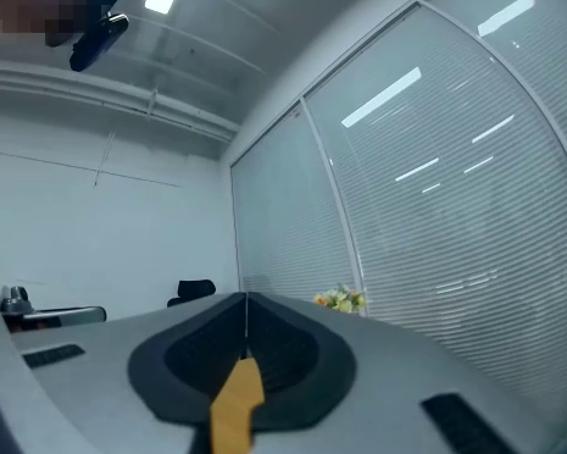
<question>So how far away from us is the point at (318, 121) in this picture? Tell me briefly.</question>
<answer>The point at (318, 121) sits about 107.6cm away.</answer>
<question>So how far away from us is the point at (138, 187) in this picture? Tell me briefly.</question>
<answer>The point at (138, 187) sits about 134.7cm away.</answer>
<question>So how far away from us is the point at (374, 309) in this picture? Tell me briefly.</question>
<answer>The point at (374, 309) sits about 82.4cm away.</answer>
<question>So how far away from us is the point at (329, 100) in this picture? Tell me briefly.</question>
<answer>The point at (329, 100) sits about 101.2cm away.</answer>
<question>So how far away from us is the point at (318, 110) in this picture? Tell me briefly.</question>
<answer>The point at (318, 110) sits about 107.5cm away.</answer>
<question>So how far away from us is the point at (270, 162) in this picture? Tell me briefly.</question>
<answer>The point at (270, 162) sits about 141.2cm away.</answer>
